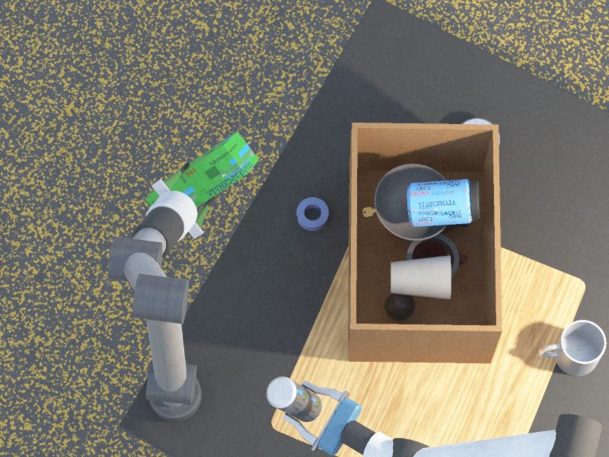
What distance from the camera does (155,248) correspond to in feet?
10.18

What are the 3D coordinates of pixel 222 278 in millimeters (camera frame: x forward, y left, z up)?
(3506, 151, -92)

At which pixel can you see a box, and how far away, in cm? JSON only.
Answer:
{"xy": [213, 170], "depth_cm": 335.5}

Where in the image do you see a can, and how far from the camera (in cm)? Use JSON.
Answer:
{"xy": [294, 399], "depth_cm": 311.8}

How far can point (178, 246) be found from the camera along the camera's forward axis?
14.471 ft

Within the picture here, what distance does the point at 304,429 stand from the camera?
3.16 meters

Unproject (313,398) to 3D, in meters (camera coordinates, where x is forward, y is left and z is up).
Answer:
(3.195, -0.015, -0.287)

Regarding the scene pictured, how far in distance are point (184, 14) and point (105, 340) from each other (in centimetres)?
83.6

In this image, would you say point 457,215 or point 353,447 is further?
point 457,215

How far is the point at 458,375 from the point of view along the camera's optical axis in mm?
3446

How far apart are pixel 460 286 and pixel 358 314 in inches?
7.78

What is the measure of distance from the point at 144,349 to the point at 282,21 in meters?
0.88

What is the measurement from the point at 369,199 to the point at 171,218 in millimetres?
488

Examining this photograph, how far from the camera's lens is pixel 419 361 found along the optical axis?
11.305 feet

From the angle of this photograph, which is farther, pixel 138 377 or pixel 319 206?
pixel 138 377

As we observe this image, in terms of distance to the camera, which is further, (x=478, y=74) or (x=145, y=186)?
(x=145, y=186)

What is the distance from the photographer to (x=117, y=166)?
4474 mm

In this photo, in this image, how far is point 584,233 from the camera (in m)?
3.53

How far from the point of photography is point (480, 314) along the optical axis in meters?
3.48
